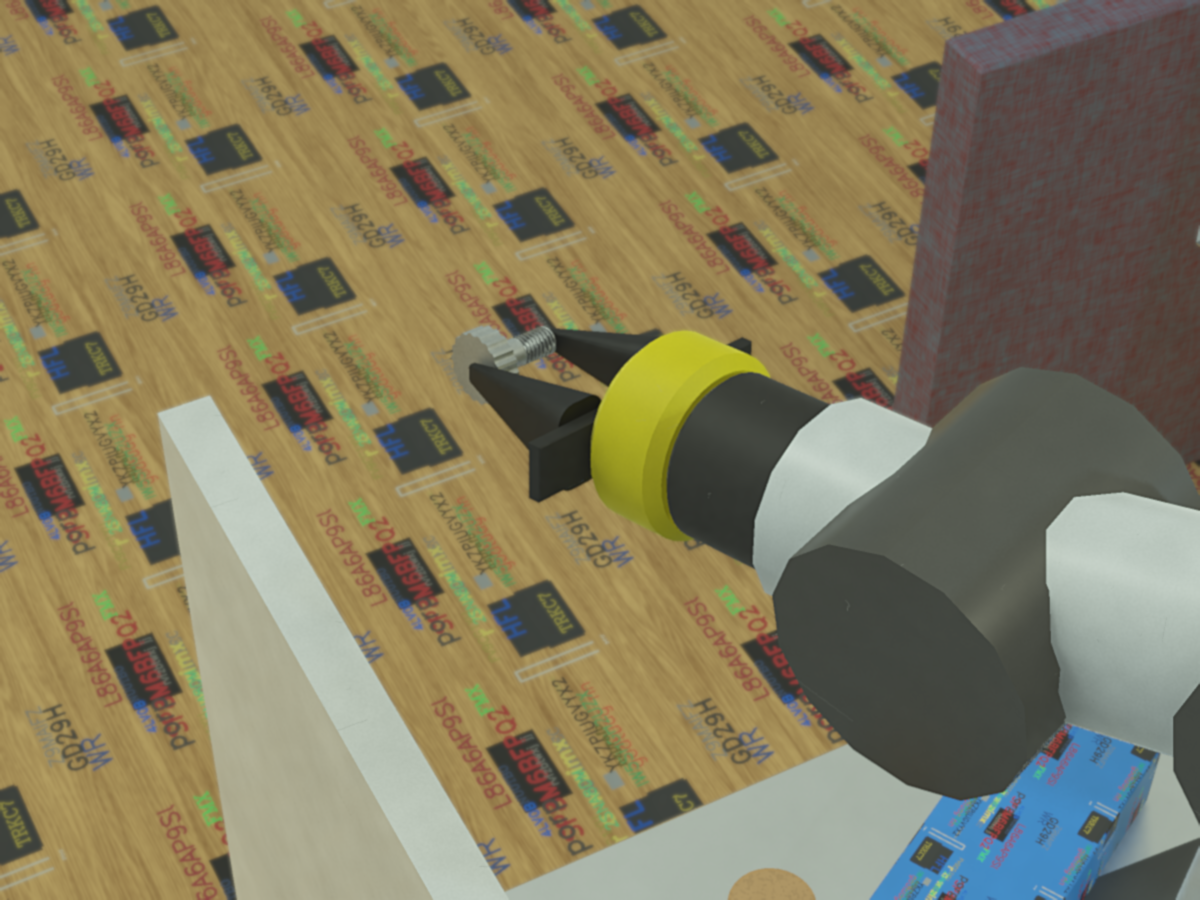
What distance separates the bolt seen at (x=498, y=352) from the camera?

0.89 m

Which is further into the scene, the spot at pixel (x=265, y=397) or the spot at pixel (x=469, y=61)?

the spot at pixel (x=469, y=61)

is the camera less than 6 m away from the spot at pixel (x=614, y=526)
True or false?

true

